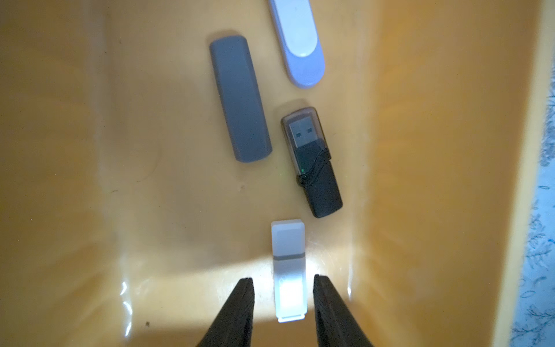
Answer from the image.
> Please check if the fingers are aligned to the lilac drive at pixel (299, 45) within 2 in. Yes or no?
no
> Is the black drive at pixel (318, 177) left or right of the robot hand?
right
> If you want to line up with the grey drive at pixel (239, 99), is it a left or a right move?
left
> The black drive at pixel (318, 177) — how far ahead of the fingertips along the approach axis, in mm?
approx. 28 mm
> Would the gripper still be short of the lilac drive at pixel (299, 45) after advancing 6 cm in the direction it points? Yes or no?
no
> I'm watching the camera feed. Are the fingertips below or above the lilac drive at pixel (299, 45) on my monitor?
below
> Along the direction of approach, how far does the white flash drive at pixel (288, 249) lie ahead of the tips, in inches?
approx. 0.7 in
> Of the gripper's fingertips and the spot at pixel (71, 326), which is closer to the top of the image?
the gripper's fingertips
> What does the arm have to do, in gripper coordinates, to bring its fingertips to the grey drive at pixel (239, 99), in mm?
left: 20 mm, then up: 76 mm, then forward: 35 mm
